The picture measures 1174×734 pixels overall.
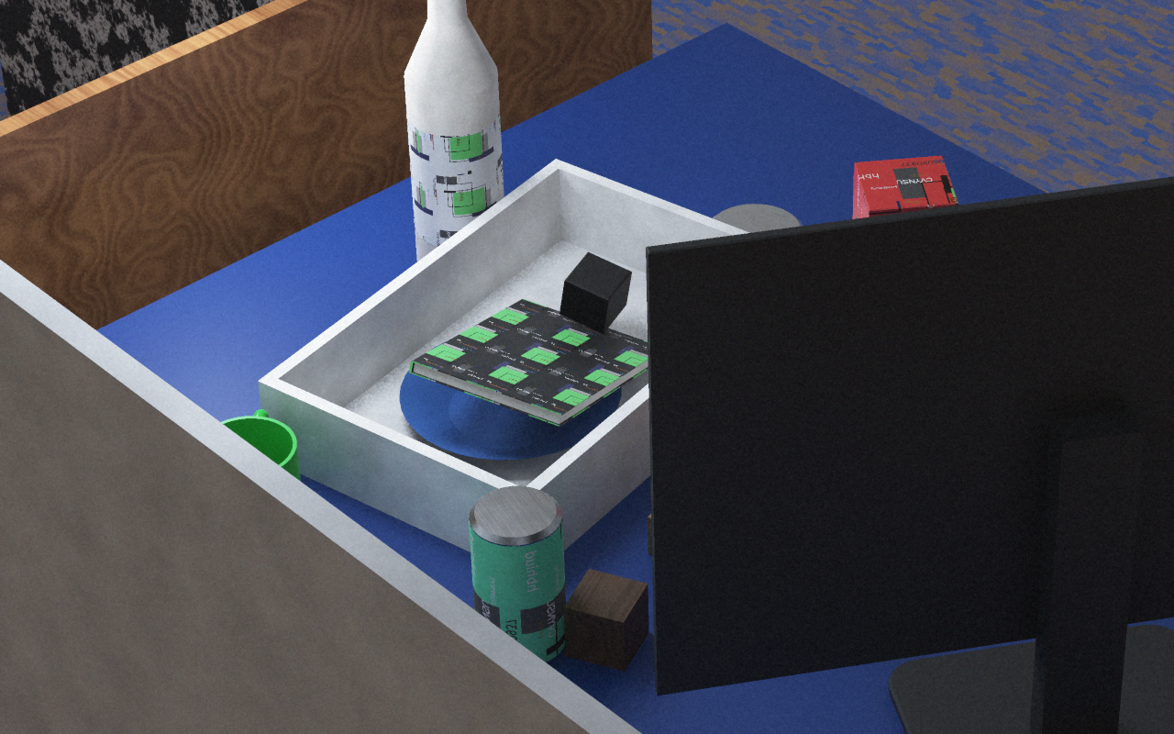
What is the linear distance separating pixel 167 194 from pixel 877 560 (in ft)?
3.078

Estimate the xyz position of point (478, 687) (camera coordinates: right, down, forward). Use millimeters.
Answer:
(-60, 176, 1834)

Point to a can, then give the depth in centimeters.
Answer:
(520,566), 233.4 centimeters

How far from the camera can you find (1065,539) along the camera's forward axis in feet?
7.165

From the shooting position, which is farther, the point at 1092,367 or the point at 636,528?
the point at 636,528

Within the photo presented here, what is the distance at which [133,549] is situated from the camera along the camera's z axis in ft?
6.933

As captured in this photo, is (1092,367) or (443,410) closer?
(1092,367)

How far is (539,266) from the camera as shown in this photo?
280.1 centimetres

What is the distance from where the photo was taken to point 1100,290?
2.103m

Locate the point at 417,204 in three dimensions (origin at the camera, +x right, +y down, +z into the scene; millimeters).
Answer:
(-140, -135, 2757)

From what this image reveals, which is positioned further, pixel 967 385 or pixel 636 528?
pixel 636 528

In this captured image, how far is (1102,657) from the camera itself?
2.253m

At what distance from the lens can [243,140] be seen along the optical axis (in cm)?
293.4

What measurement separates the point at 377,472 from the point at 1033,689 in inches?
21.26

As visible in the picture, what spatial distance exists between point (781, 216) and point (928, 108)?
1855 millimetres

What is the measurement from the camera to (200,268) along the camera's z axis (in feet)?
9.734

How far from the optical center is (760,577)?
2.188 meters

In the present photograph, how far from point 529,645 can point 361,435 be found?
0.780 feet
